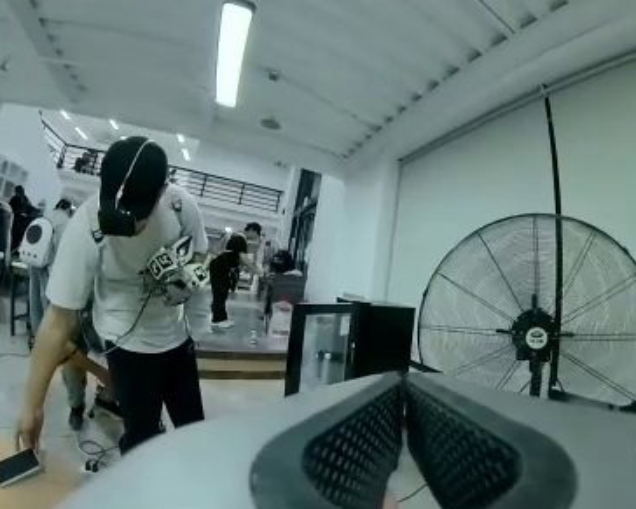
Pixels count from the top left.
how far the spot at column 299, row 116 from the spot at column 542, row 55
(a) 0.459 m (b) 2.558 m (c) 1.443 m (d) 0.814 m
(b)
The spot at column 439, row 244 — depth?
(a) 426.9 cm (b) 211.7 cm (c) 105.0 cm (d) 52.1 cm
(b)
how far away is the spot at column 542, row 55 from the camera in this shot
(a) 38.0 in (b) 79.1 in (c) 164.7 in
(a)
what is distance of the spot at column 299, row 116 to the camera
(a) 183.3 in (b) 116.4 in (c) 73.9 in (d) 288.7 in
(b)
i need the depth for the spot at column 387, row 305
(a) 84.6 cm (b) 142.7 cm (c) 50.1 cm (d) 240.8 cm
(b)
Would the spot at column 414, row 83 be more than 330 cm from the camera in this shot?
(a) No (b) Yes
(a)
